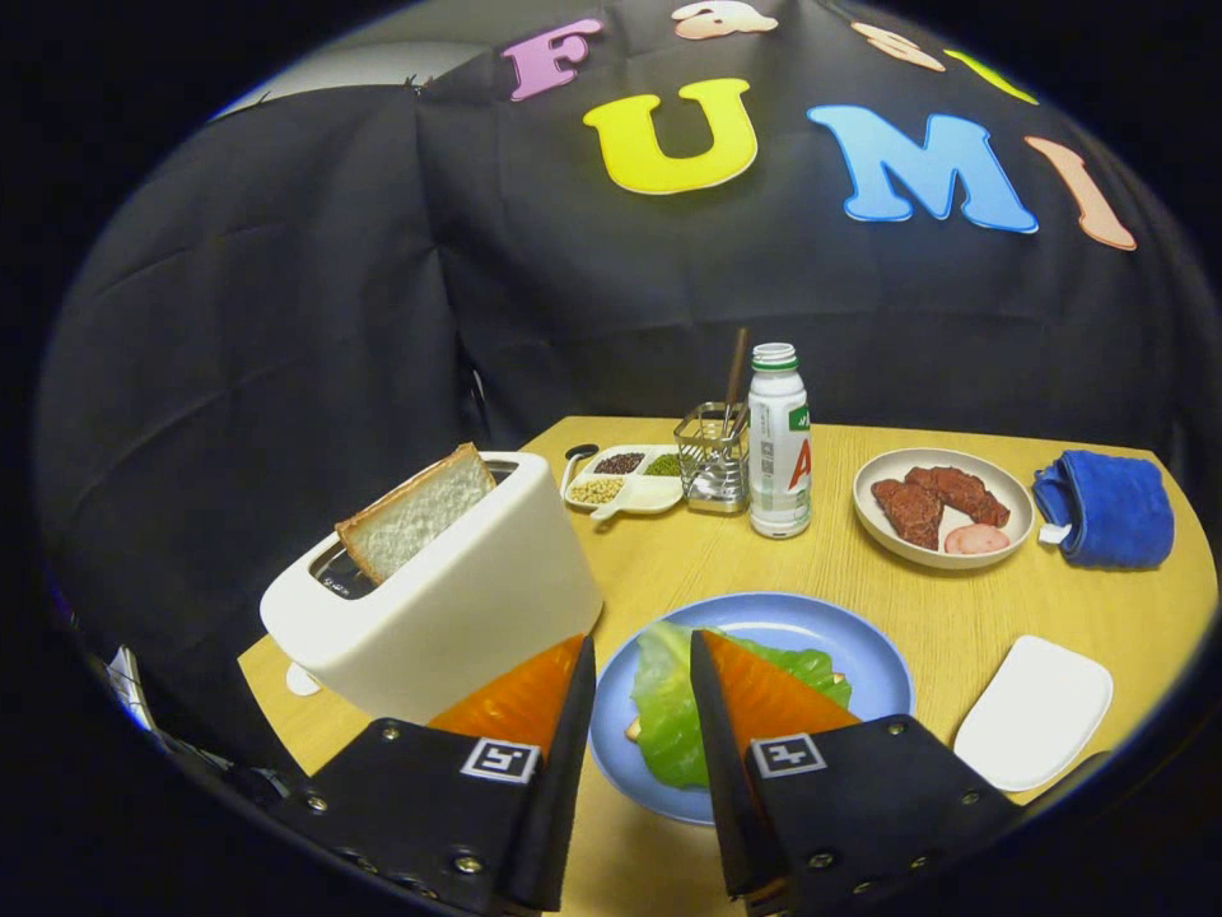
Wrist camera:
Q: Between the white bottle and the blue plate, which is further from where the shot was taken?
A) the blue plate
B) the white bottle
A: B
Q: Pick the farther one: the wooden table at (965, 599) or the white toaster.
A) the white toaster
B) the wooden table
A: B
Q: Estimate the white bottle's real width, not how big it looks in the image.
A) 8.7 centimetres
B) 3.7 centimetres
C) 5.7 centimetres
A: C
